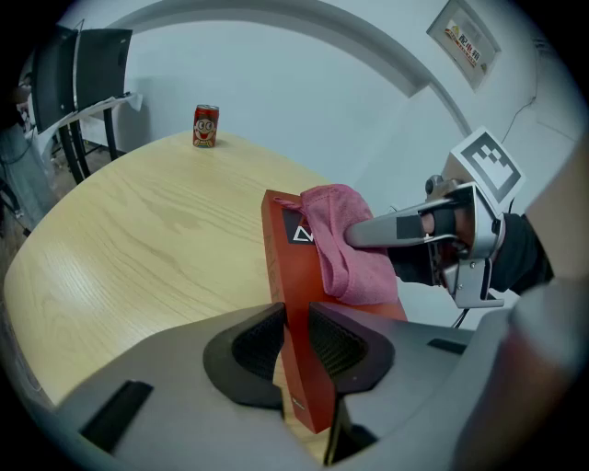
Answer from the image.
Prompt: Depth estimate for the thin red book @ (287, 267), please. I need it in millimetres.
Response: 123

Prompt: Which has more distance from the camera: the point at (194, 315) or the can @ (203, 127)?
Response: can @ (203, 127)

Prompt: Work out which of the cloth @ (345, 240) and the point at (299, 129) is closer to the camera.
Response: cloth @ (345, 240)

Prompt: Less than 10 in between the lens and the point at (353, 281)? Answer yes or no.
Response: Yes

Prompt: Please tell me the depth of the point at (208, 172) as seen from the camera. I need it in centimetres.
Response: 20.4

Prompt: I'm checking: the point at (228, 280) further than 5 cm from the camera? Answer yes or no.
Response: Yes

